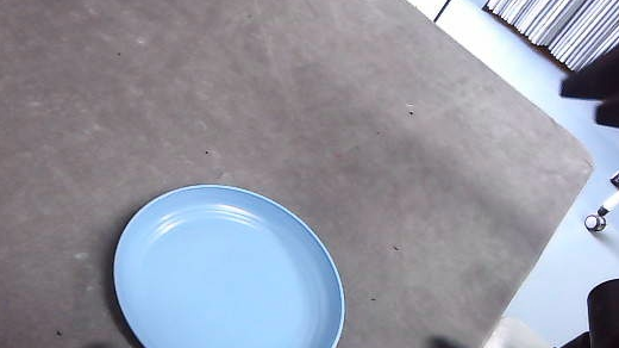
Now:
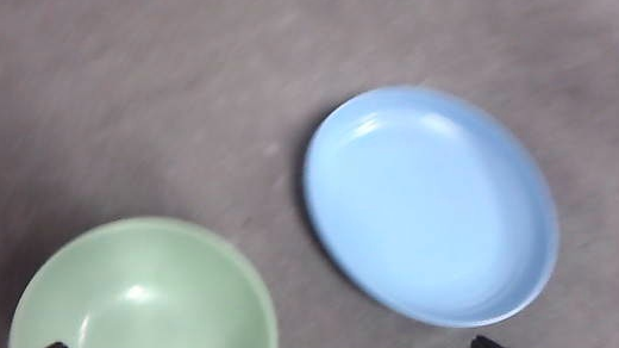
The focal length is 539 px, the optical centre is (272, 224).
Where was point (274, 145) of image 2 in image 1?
[83, 252]
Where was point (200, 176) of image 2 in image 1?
[5, 294]
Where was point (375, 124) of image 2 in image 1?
[179, 220]
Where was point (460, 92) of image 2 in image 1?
[256, 181]
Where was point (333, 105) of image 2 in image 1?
[138, 207]
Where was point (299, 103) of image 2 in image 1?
[105, 208]
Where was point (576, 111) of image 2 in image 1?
[355, 186]
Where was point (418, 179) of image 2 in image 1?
[225, 264]
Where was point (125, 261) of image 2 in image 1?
out of view
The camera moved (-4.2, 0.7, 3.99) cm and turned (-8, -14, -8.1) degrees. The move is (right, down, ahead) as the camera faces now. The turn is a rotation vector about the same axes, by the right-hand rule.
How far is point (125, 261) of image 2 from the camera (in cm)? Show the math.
Match in image 1: out of view, so can't triangulate
Estimated depth ≈ 33.3 cm
